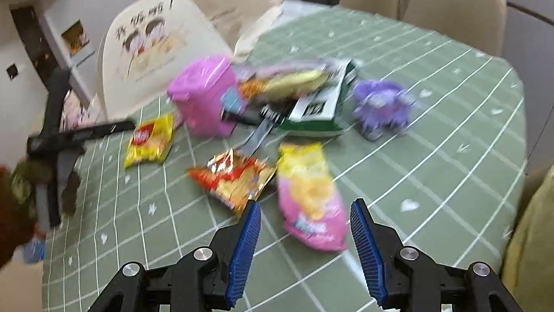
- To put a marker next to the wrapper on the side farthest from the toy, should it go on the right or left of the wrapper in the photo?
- Left.
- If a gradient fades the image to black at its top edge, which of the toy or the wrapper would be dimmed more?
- The toy.
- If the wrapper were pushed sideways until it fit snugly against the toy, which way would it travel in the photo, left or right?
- Right.
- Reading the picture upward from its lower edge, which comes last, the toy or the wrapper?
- The toy.
